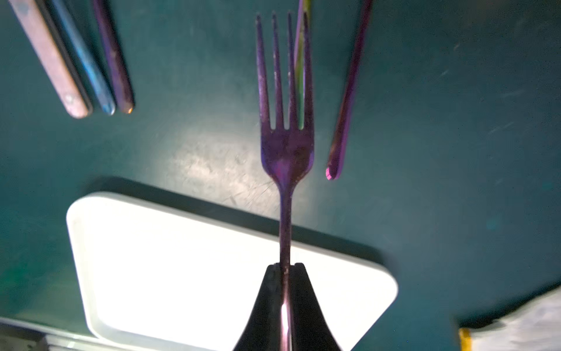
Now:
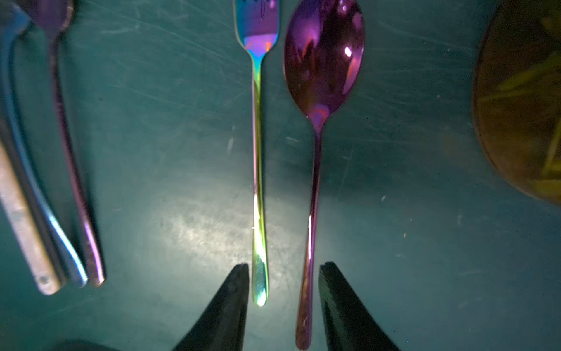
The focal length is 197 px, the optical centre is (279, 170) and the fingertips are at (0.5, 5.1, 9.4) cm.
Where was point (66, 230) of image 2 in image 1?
[85, 45]
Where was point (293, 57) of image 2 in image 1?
out of view
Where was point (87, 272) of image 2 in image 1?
[114, 97]
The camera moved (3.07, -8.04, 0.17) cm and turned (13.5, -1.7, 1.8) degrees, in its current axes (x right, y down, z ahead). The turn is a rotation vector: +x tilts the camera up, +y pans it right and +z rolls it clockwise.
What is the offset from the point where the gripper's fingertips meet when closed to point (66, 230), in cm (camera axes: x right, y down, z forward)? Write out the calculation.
Match in image 1: (85, 45)
Lens distortion: small, but non-square pixels can throw off triangulation
Depth ≈ 13.9 cm
Right of the camera ≈ -15.1 cm
Down from the camera ≈ 4.0 cm
From the fingertips = (right, down, depth) - fingertips = (-15.1, 4.0, 13.9) - (0.5, 5.1, 9.4) = (-15.6, -1.1, 4.5) cm
Between the fingers? no
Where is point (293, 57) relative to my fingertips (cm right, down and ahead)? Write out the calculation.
Match in image 1: out of view, so can't triangulate
Depth ≈ 10.5 cm
Right of the camera ≈ 0.8 cm
Down from the camera ≈ -5.6 cm
From the fingertips = (right, down, depth) - fingertips = (0.8, -5.6, 10.5) - (0.5, 5.1, 9.4) = (0.3, -10.7, 1.1) cm
Between the fingers? no
